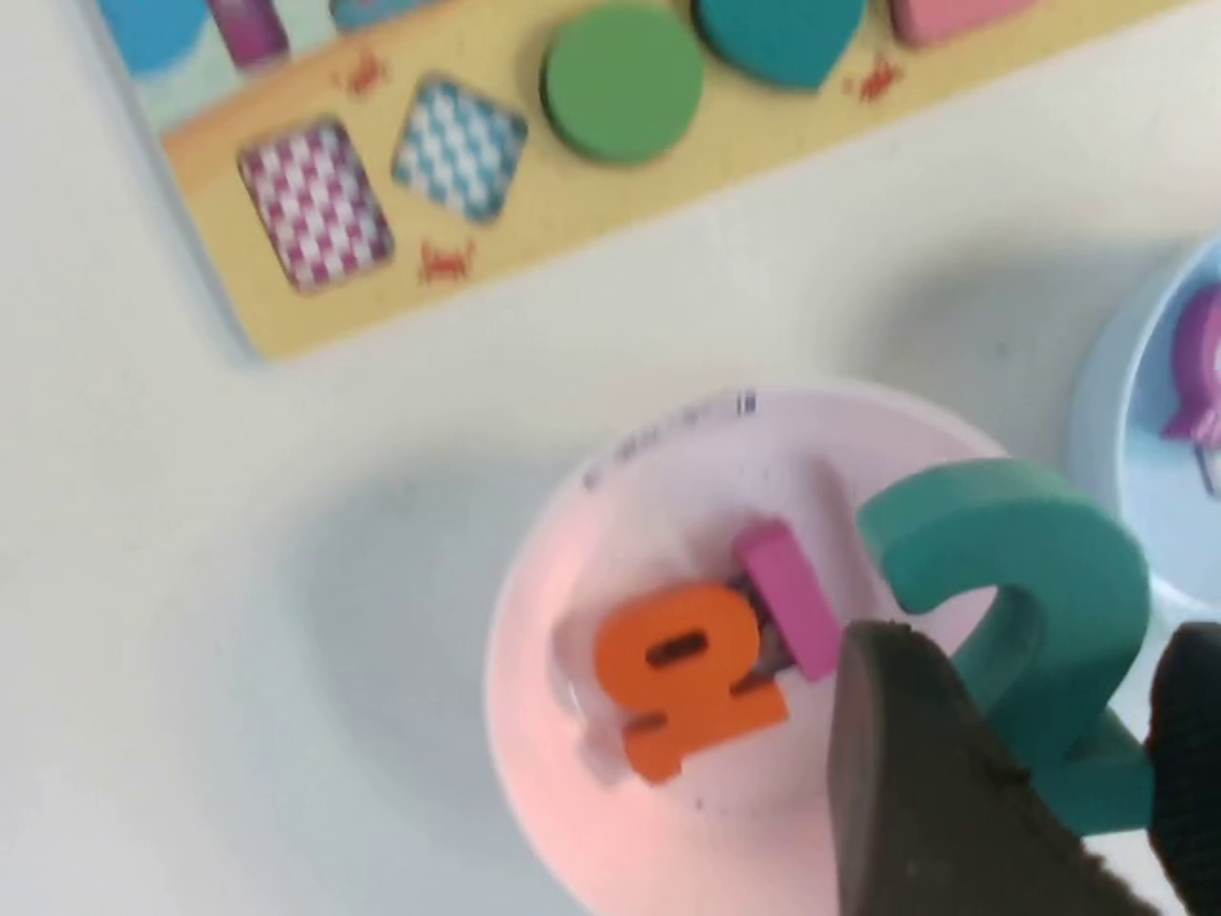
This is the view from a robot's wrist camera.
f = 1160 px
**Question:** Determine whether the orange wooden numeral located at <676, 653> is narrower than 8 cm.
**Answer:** yes

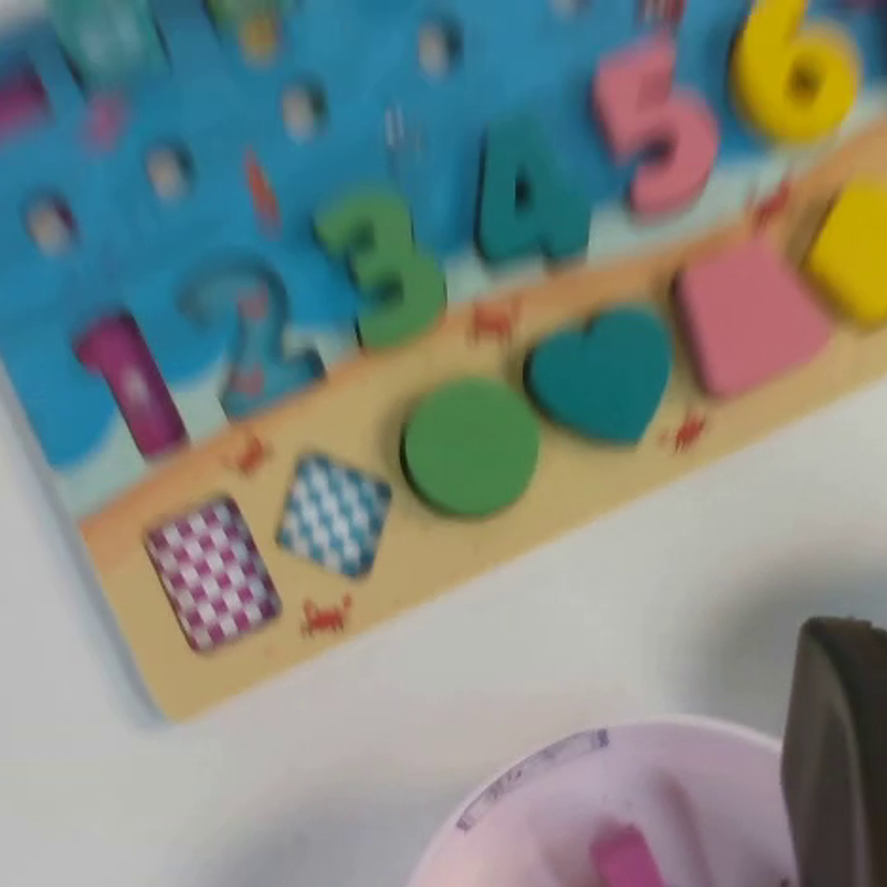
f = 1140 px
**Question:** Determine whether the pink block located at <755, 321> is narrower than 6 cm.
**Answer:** yes

